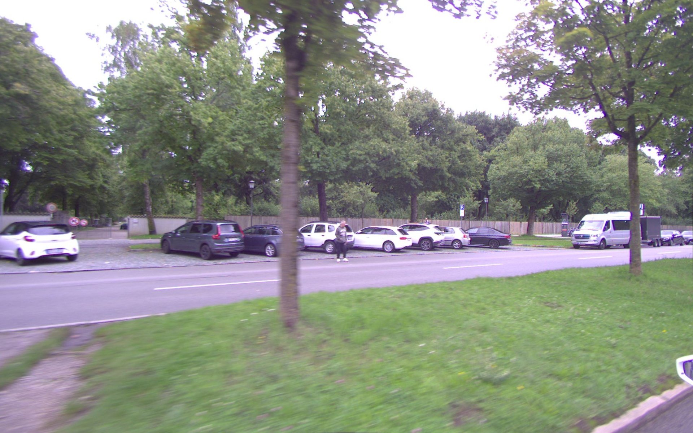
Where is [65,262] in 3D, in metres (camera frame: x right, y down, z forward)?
(-10.06, 1.50, 12.61)

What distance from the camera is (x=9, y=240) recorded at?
12844 millimetres

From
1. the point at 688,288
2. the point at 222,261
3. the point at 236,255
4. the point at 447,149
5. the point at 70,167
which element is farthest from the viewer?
the point at 70,167

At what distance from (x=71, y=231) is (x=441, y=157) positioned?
19847mm

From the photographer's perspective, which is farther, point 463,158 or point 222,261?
point 463,158

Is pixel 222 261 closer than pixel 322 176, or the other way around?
pixel 222 261

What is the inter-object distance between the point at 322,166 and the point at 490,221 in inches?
1504

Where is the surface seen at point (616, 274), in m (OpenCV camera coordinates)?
(5.78, 1.15, 7.70)

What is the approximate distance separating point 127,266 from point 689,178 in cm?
8967

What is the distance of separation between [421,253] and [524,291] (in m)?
11.7

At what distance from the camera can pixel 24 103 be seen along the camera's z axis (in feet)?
48.6

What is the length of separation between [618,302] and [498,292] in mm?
1798

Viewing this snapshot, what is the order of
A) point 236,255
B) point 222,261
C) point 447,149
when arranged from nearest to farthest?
point 222,261 → point 236,255 → point 447,149

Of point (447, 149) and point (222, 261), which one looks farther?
point (447, 149)

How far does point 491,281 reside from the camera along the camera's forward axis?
24.2 ft

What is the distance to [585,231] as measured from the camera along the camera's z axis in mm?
26037

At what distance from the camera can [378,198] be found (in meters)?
46.5

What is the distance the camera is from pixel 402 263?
13077 mm

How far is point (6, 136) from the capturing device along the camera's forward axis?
56.1 ft

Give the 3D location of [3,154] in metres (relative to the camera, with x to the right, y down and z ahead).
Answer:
(-25.33, -4.53, 26.06)

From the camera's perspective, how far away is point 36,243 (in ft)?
41.4

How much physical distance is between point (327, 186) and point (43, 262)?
2925 cm

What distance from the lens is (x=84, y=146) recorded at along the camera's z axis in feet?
97.8
